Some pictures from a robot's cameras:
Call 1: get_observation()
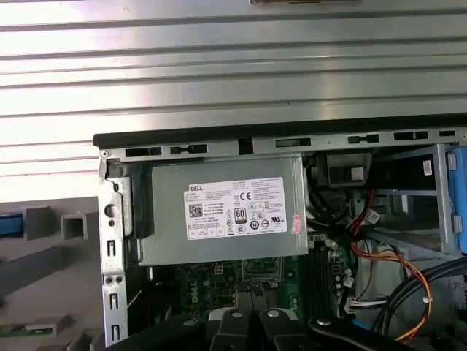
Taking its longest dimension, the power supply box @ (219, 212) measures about 0.116m.
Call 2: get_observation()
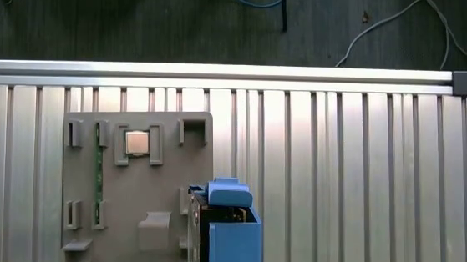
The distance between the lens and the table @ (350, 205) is 0.483m.
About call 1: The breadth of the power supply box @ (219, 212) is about 0.077m.
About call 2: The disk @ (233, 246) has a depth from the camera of 0.124m.
